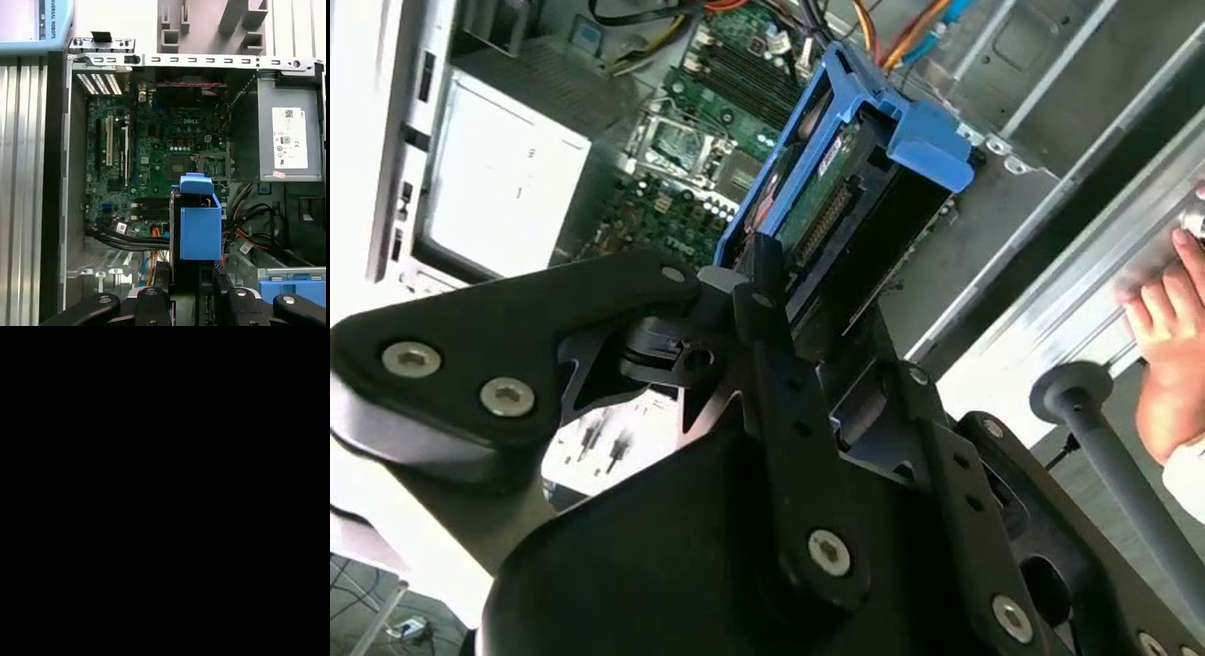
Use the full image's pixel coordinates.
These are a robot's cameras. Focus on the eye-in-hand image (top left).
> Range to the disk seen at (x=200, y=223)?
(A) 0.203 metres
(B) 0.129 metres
(B)
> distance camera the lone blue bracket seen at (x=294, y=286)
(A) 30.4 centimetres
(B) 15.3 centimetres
(A)
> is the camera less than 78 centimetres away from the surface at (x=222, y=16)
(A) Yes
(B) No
(A)
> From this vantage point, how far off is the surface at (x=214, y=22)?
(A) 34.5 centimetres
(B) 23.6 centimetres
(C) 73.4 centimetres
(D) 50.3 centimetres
(D)
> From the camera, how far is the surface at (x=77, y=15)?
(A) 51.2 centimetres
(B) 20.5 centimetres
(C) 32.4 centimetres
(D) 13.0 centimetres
(A)
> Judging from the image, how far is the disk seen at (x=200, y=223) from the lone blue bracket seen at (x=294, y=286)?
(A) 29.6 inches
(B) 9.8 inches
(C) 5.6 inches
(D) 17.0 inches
(B)
